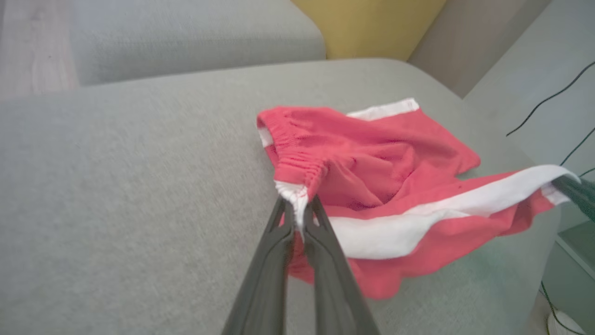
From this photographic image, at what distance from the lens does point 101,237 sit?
15.1cm

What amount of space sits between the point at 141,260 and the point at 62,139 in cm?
13.7

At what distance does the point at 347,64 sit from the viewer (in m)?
0.44

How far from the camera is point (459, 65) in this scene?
0.70 meters

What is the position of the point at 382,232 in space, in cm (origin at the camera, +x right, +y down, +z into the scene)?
(4.6, 3.0, 12.4)

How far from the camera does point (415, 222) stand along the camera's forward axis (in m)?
0.13

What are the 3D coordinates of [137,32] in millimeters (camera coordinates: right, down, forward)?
(-278, -254, 381)

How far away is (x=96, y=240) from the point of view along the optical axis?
0.489ft

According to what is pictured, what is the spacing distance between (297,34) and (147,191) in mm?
539

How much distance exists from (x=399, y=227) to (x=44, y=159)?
0.27 metres

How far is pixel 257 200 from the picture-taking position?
0.20m

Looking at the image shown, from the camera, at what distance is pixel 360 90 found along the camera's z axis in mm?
377

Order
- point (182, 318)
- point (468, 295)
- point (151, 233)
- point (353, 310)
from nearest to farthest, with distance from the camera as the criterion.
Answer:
1. point (353, 310)
2. point (182, 318)
3. point (151, 233)
4. point (468, 295)

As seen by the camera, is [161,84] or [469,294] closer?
[469,294]

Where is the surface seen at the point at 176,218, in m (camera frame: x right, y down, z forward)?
(-0.092, 0.031, 0.172)

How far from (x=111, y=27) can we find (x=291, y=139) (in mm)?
429

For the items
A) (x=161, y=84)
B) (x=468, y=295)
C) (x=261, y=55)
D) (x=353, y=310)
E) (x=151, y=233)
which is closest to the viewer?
(x=353, y=310)

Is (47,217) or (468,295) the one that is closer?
(47,217)

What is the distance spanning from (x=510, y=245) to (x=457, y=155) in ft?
0.44

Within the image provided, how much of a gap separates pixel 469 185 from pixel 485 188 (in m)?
0.01

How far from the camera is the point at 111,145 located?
0.20 meters

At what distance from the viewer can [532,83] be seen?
729 millimetres

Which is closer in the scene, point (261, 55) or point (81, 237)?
point (81, 237)
